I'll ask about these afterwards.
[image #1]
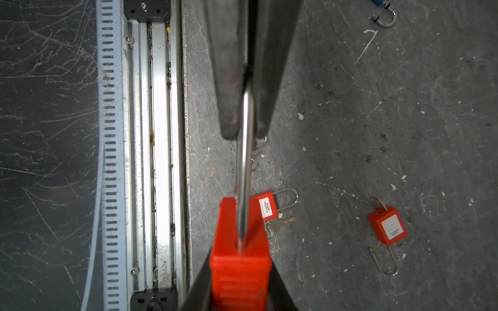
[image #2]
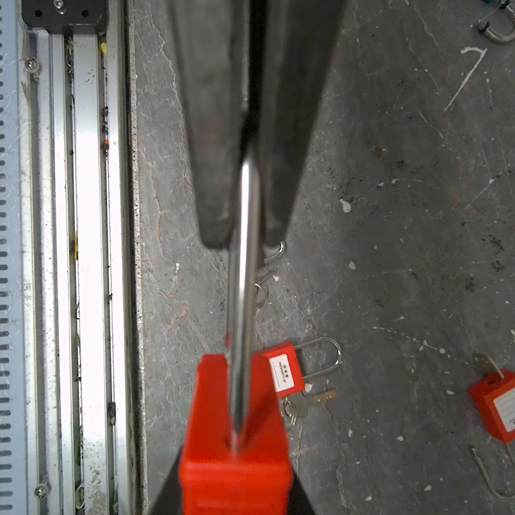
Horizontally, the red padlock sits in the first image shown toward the right.
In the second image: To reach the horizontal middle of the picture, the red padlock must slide left.
